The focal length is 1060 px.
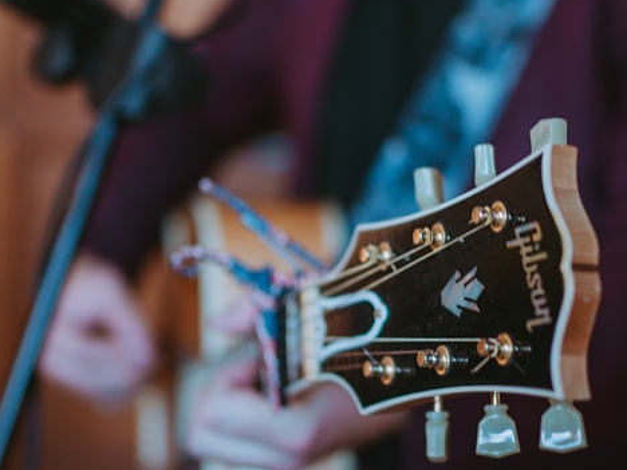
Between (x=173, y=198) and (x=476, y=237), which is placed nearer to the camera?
(x=476, y=237)

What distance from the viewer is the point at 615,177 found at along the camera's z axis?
2.29ft

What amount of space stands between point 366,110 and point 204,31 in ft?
0.73

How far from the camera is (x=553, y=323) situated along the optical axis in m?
0.40

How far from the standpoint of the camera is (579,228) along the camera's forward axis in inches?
15.7

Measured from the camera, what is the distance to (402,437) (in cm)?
69

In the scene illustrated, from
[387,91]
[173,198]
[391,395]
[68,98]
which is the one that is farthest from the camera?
[68,98]

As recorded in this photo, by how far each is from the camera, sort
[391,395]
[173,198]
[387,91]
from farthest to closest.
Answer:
[173,198] → [387,91] → [391,395]

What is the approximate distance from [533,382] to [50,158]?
1865 mm

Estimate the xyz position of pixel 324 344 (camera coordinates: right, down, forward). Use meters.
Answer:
(0.01, 0.06, 0.55)

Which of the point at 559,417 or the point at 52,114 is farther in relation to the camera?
the point at 52,114

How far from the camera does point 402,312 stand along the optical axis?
1.62ft

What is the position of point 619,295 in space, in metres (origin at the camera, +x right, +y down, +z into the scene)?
(0.17, 0.03, 0.57)

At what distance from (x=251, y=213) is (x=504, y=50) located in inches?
11.9

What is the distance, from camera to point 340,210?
1036 millimetres

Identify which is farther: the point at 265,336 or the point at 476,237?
the point at 265,336

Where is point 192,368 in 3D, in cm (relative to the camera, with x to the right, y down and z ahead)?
(-13, 15, 117)

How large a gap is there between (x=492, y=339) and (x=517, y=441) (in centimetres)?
5

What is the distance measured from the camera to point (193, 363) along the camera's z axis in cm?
120

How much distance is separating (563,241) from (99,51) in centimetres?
49

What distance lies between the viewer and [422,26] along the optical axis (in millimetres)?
946

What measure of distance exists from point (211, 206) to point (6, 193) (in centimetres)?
124

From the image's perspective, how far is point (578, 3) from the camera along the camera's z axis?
2.46 feet
